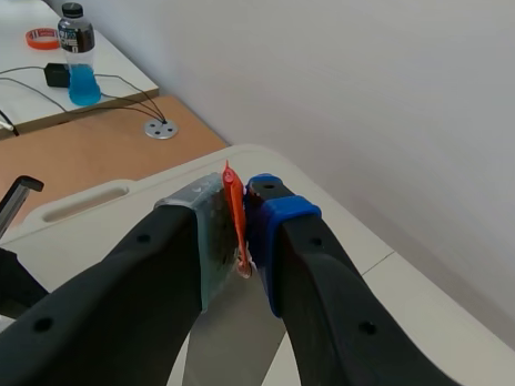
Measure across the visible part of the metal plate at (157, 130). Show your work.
Physical size ≈ 7.4 cm
Edge pixels: (144, 128), (177, 130)
Size in pixels = √((177 − 144)² + (130 − 128)²) = 33 px
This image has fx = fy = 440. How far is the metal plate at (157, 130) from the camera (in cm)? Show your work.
Distance from the camera = focal length × physical size ÷ size in pixels = 440 × 7.4 ÷ 33 = 98.7 cm
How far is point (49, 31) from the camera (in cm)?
117.6
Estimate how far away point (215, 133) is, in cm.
100.8
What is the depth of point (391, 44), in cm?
59.2
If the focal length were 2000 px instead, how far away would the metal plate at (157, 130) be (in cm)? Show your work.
Distance from the camera = focal length × physical size ÷ size in pixels = 2000 × 7.4 ÷ 33 = 448.5 cm
